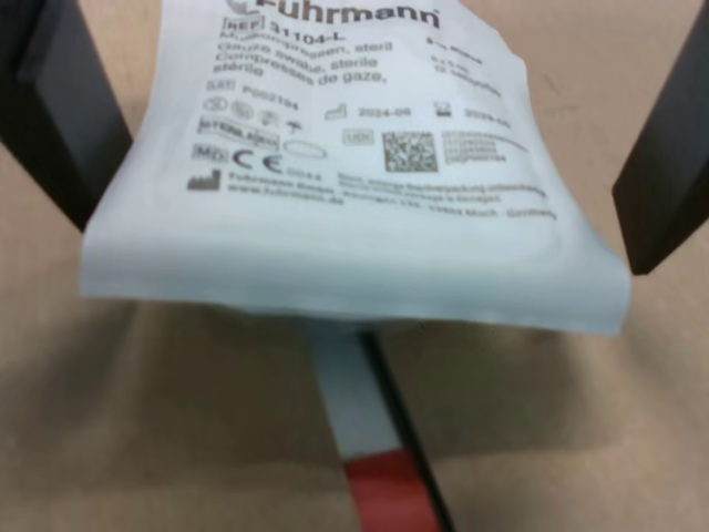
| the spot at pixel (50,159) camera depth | 9.2 cm |
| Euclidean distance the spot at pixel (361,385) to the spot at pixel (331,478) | 1.7 cm |
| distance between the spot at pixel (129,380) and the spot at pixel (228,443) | 1.9 cm |
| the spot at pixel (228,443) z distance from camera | 10.4 cm |
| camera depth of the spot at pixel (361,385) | 11.3 cm |
